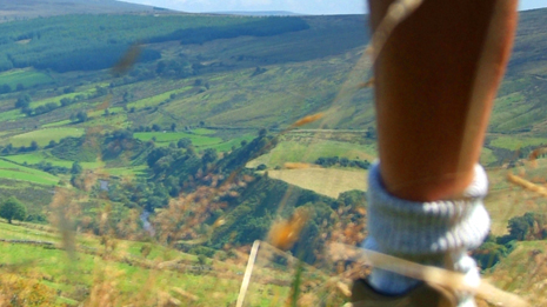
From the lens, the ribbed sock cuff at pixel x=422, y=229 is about 106.0 cm away.
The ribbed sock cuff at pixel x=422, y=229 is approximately 10.0 cm in width.
